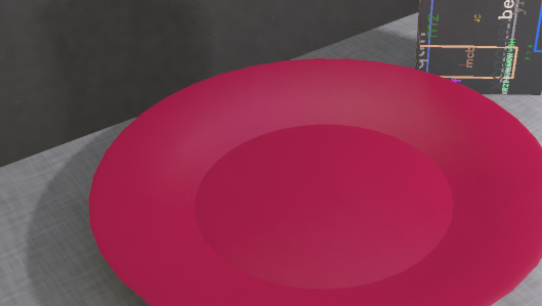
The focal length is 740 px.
(1) Depth estimate for the plate located at (324, 204), please. (Unit: cm)
Solution: 43.3 centimeters
(2) Is it the case that the spot at (287, 68) is closer to the camera than the spot at (121, 268)? Answer yes or no.
Solution: No
(3) For the spot at (481, 188) and the spot at (511, 66), which is farther from the camera?
Solution: The spot at (511, 66)
(4) What depth would a depth sensor at the camera report for the spot at (474, 81)? (Unit: cm)
Solution: 52.5 centimeters
(5) Find the depth of the spot at (137, 159). (Unit: cm)
Solution: 45.6 centimeters
(6) How far from the spot at (511, 66) is the plate located at (324, 204)? (Unit: cm)
Solution: 18.6 centimeters
(7) If you measured straight from the spot at (474, 81) to the spot at (121, 268) with a ruler, what would you get? (Unit: cm)
Solution: 29.0 centimeters
(8) Calculate the distance from the spot at (137, 159) to the spot at (287, 68). (Unit: cm)
Solution: 13.5 centimeters
